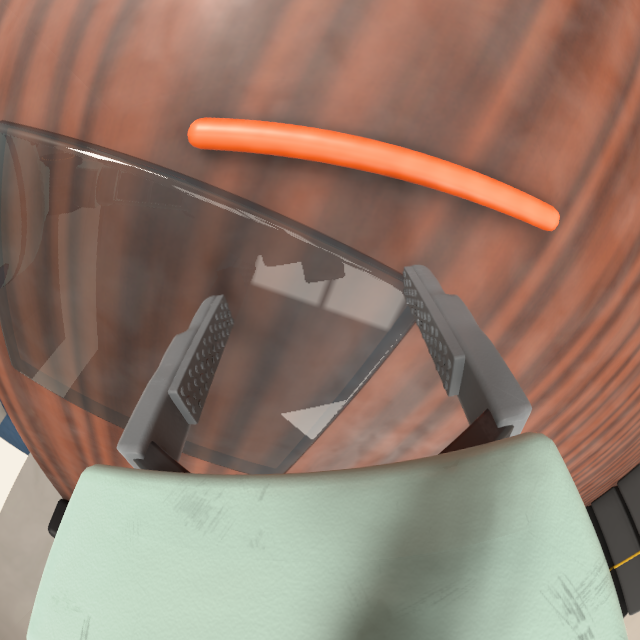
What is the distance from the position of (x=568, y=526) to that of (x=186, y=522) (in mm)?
52

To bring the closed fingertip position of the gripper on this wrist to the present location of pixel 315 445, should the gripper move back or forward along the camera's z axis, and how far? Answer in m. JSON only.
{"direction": "forward", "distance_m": 0.083}

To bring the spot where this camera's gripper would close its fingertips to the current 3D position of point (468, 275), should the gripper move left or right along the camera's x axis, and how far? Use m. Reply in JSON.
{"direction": "right", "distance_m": 0.077}

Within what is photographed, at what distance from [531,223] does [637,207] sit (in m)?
0.10

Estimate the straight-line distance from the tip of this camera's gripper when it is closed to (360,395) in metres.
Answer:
0.08

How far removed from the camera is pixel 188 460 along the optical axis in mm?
238

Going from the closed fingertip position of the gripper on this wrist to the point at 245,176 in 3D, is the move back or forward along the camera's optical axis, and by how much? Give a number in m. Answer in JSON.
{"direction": "back", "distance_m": 0.019}

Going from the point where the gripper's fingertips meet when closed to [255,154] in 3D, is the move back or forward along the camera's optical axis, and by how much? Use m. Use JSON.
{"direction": "back", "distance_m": 0.024}

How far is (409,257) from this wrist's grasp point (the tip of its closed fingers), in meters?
0.05

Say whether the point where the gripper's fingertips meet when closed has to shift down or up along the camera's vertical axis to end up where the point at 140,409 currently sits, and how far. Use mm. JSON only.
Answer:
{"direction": "down", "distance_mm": 37}

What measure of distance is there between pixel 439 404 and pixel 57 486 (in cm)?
62.5

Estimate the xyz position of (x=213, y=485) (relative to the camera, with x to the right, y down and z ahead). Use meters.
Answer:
(-0.016, 0.025, 0.040)

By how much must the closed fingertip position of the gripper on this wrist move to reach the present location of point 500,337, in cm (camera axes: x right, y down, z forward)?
(11.1, 2.2, 2.8)

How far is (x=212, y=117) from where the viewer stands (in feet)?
0.33

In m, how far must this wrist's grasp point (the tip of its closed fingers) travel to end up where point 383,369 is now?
0.07

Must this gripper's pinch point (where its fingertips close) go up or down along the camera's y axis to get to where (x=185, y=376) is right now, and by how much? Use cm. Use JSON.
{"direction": "down", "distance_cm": 2.9}

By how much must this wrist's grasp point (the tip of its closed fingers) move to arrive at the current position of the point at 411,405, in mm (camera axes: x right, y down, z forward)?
(63, 68, 59)

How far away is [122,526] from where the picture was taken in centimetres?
3.3

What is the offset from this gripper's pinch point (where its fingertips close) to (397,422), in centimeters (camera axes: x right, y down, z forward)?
(5.7, 8.3, 6.9)

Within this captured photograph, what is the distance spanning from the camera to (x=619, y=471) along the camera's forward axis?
376 mm
